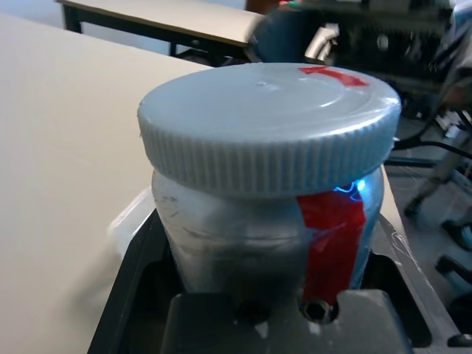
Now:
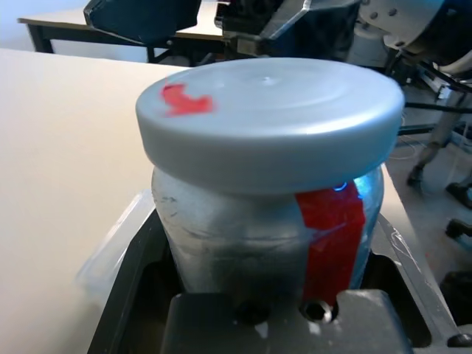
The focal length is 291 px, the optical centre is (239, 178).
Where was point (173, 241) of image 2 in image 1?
on the gripper
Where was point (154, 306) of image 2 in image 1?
on the gripper
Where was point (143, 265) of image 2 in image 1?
on the gripper
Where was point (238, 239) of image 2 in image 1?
moved
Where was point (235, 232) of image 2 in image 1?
moved
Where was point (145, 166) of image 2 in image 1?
hidden
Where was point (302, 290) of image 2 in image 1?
on the gripper
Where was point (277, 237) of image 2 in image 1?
moved
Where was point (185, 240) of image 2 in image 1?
on the gripper
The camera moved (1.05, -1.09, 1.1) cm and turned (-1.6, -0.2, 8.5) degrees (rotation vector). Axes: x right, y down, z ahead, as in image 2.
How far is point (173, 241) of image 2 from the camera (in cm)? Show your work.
In image 1: it moves with the camera, so can't triangulate
Depth ≈ 7.4 cm
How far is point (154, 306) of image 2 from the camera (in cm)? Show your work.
In image 1: it moves with the camera, so can't triangulate
Depth ≈ 8.1 cm
